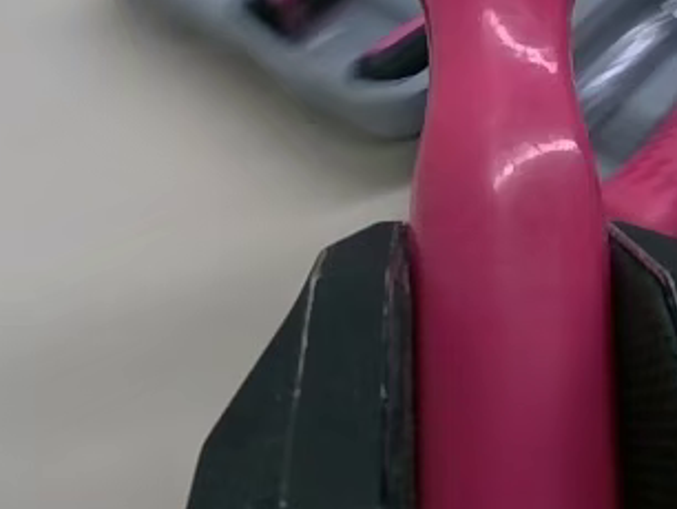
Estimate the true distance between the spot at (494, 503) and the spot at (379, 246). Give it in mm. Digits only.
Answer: 28
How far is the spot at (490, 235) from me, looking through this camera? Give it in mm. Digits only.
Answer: 80
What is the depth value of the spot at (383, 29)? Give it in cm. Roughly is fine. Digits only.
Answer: 23
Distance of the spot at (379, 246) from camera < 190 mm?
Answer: yes
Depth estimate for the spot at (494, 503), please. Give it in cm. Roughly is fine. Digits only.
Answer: 7
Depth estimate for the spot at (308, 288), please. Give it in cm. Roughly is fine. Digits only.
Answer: 8
